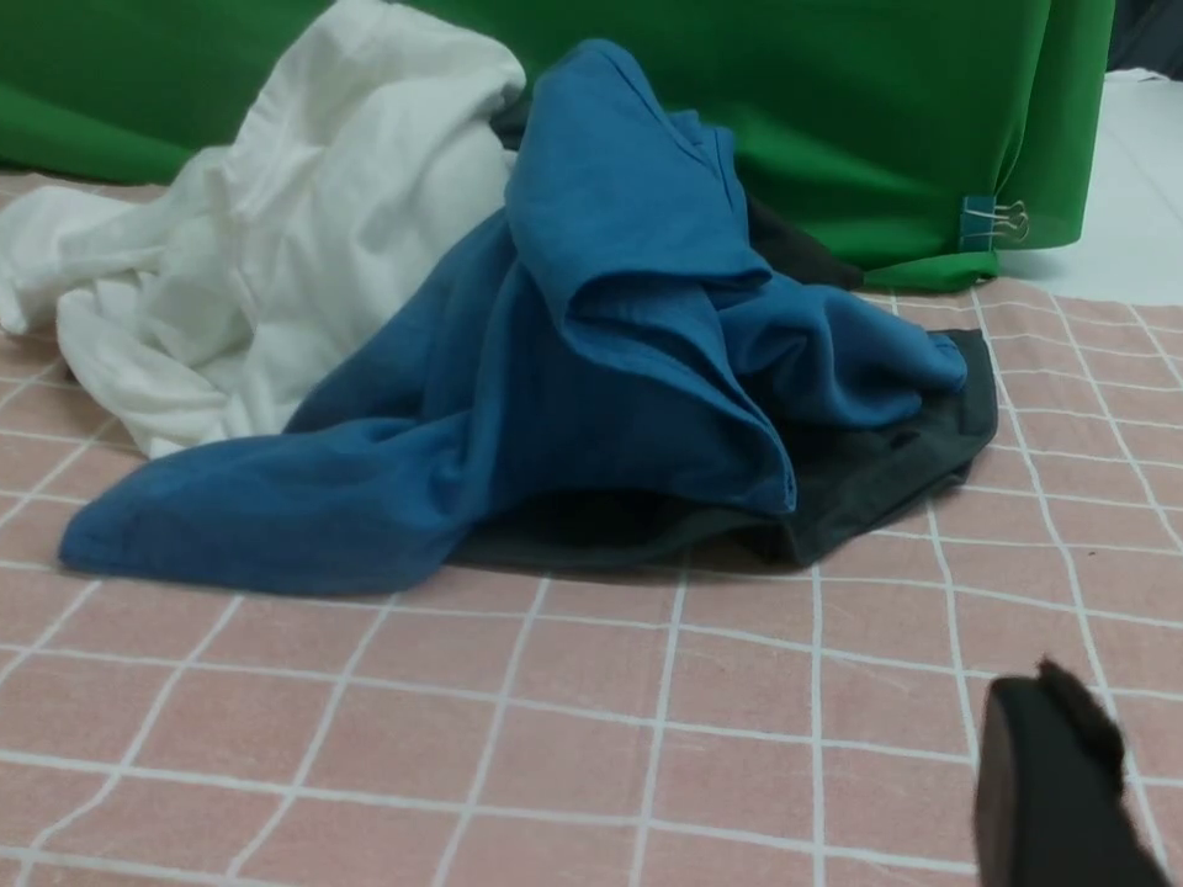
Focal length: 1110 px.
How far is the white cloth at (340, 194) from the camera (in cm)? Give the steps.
Actual size ≈ 22.5 cm
Opposite edges: (69, 364), (524, 81)
Size in pixels = sqrt((524 - 69)^2 + (364 - 81)^2) = 536 px
Distance from the camera = focal length * actual size / size in pixels = 1110 * 22.5 / 536 = 46.6 cm
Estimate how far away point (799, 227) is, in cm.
62.8
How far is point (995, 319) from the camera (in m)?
0.631
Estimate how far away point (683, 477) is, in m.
0.409
